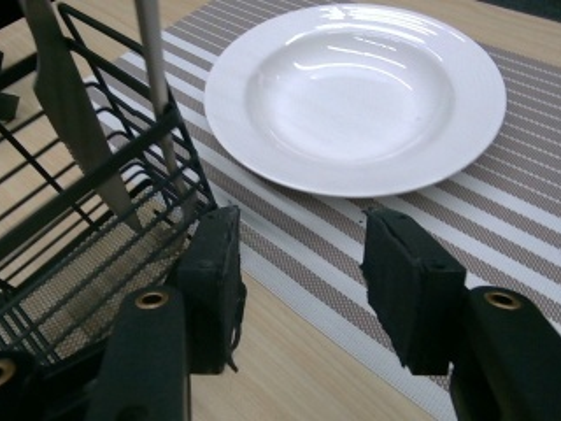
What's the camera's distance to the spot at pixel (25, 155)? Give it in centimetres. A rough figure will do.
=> about 17 centimetres
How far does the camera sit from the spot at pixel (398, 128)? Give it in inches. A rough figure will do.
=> about 11 inches
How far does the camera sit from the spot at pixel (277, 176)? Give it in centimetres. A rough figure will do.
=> about 23 centimetres
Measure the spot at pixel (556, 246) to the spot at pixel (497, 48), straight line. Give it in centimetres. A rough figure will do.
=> about 20 centimetres
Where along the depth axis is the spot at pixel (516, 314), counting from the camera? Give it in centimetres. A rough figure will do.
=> about 7 centimetres
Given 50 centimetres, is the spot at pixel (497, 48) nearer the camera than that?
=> yes
